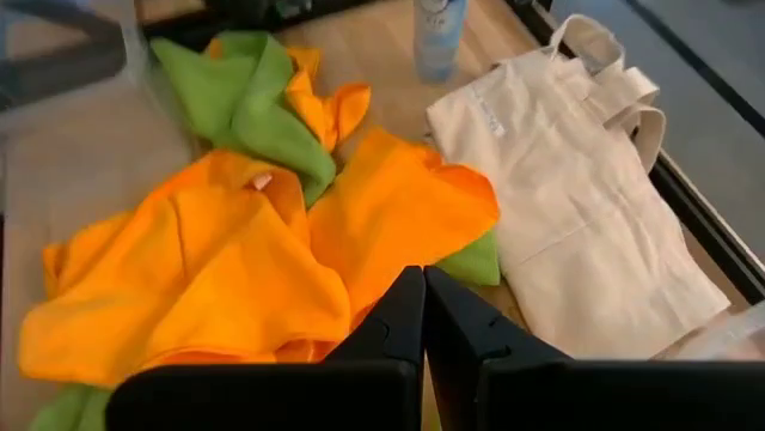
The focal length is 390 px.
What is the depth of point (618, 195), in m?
0.399
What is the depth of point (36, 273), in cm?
42.7
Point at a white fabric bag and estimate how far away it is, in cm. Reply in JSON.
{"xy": [614, 292], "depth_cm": 36.6}
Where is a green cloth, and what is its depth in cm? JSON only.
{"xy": [230, 87], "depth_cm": 47.6}
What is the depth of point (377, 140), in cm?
41.1
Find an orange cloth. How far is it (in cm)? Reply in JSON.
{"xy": [216, 277], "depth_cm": 36.9}
